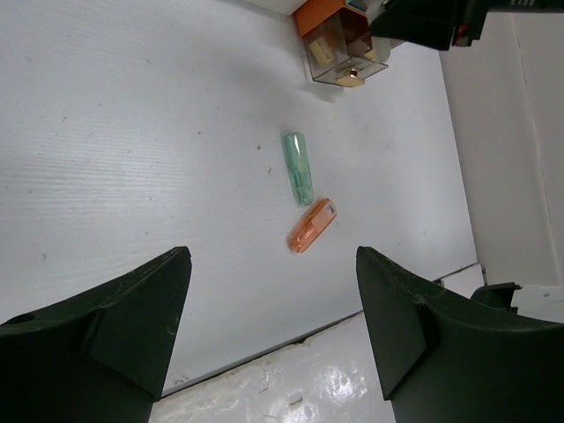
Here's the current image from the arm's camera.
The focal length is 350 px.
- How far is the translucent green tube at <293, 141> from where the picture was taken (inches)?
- The camera is 15.6 inches from the translucent green tube at <293, 141>.
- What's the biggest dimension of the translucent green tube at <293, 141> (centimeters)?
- Roughly 8.4 centimeters.
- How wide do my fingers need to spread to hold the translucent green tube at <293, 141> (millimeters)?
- 25 millimeters or so.
